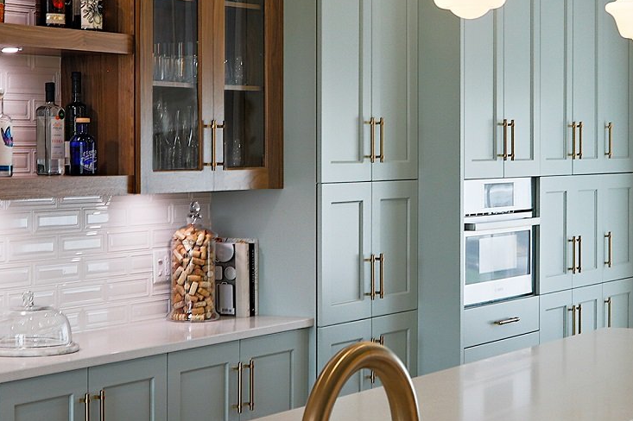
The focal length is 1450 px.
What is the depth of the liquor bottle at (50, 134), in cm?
461.7
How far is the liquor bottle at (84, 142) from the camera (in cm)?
466.0
